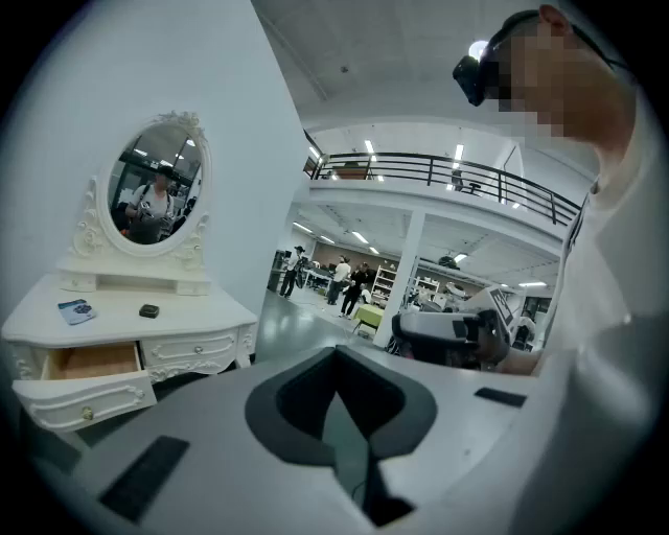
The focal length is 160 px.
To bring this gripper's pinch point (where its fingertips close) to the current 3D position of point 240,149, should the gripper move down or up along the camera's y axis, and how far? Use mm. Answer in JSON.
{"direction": "up", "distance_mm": 763}

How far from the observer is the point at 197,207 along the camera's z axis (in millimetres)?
670

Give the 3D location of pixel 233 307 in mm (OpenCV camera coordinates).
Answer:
(-462, 185, 663)

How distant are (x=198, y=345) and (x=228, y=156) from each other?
3.237 feet

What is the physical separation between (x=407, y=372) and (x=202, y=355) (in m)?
0.827

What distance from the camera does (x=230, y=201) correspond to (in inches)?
31.74

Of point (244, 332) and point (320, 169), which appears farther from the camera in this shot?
point (320, 169)

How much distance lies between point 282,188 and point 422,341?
1.236 metres

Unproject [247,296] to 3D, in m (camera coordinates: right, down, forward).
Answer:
(-0.627, 0.206, 1.079)

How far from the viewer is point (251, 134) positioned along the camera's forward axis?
737 mm

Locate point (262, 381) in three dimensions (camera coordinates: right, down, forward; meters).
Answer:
(-0.032, 0.053, 0.061)

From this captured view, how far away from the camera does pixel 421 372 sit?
0.065 meters

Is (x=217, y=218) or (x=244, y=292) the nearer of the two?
(x=217, y=218)

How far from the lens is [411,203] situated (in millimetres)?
2600

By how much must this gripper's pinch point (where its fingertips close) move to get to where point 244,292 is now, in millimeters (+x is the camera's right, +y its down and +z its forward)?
(-644, 118, 943)

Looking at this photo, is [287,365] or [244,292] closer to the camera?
[287,365]

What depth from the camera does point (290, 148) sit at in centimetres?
99.3

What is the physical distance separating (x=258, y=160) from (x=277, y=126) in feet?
0.968

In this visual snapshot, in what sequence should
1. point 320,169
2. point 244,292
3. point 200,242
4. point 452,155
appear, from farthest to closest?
point 320,169
point 452,155
point 244,292
point 200,242

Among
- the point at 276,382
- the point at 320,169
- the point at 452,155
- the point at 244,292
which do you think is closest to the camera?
the point at 276,382

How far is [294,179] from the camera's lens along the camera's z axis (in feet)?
3.693

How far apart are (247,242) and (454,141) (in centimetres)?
400.0

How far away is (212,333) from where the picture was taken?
1.807 feet

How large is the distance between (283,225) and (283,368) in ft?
4.049

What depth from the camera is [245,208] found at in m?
0.899

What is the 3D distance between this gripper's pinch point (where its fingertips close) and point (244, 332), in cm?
75.6

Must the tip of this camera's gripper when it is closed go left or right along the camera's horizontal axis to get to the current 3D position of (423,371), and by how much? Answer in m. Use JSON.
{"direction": "right", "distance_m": 0.038}
